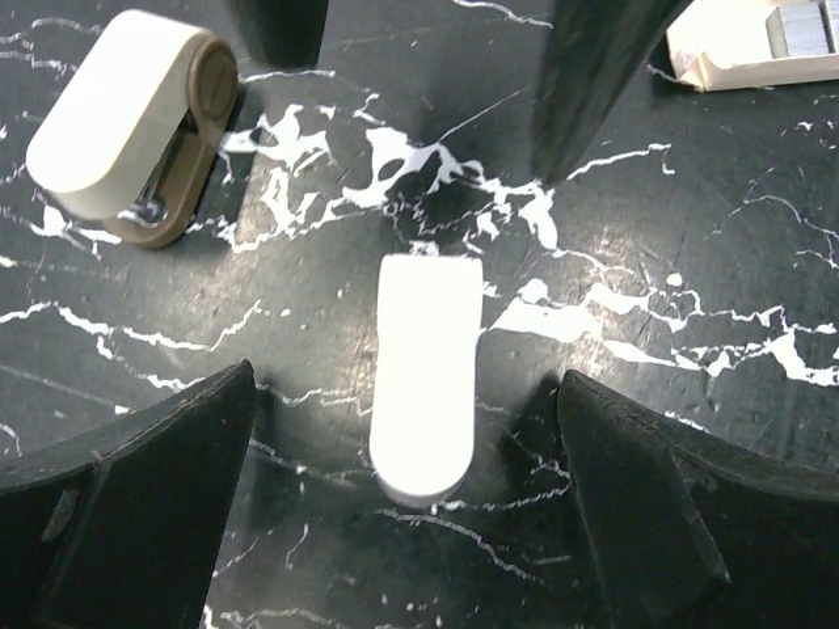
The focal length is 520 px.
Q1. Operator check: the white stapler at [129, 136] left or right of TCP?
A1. left

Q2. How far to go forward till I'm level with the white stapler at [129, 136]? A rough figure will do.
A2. 4 centimeters

